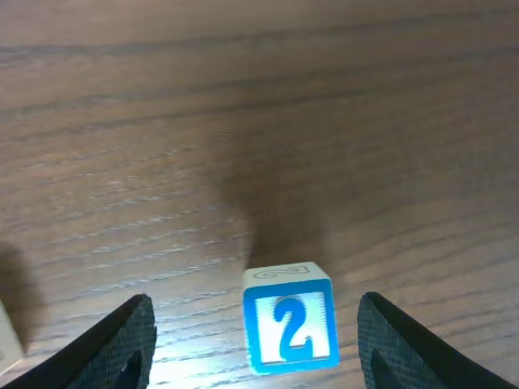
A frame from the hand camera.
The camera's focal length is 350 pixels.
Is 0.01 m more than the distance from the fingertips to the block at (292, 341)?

no

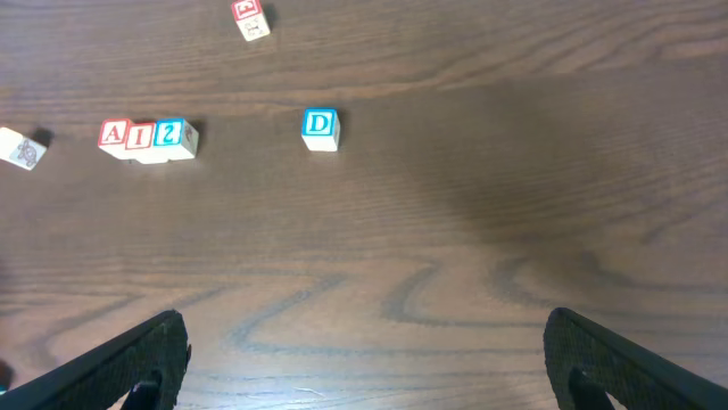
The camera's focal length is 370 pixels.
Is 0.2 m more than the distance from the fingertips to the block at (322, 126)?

no

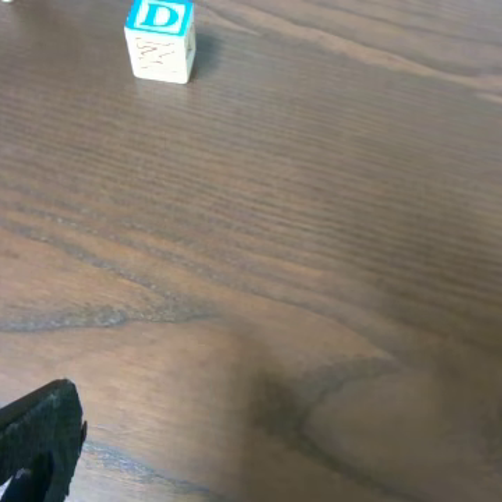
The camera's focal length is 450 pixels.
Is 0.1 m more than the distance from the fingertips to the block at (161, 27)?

no

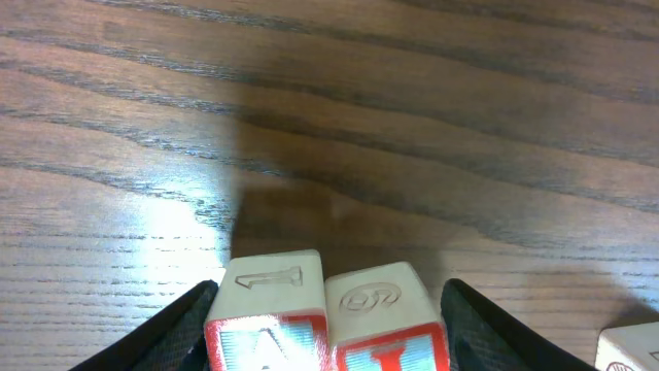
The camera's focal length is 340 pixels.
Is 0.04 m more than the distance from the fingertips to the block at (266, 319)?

yes

